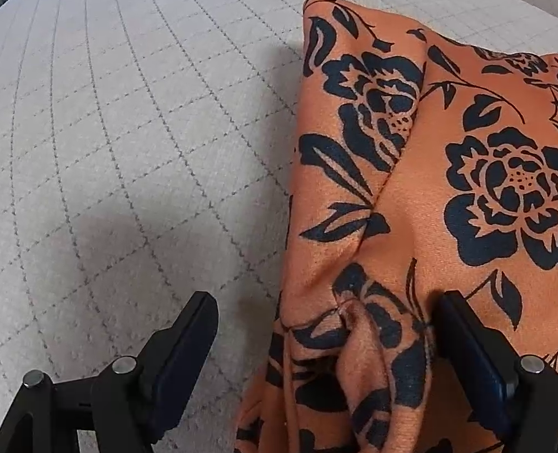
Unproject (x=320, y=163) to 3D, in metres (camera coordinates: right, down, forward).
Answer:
(0.013, -0.020, 0.109)

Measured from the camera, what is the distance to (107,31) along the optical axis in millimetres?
241

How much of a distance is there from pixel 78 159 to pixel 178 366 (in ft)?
0.498

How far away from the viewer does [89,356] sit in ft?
0.420

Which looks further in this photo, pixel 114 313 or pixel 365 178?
pixel 114 313

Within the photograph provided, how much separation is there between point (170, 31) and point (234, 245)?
0.199 m

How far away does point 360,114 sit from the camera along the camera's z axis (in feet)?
0.384

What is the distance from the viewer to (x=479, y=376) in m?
0.070

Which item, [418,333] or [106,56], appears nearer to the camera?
[418,333]

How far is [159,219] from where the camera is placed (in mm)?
160

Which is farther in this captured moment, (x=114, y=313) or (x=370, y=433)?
(x=114, y=313)

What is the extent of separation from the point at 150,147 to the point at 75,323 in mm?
103

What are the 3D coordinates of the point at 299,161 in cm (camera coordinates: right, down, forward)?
(0.7, -2.1, 11.2)

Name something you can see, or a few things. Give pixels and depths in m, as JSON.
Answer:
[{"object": "pale quilted bed", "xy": [102, 134], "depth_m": 0.184}]

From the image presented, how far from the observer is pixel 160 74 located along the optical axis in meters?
0.211

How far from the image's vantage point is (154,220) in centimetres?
15.9

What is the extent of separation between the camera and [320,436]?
0.277 feet

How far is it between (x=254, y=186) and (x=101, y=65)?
170mm
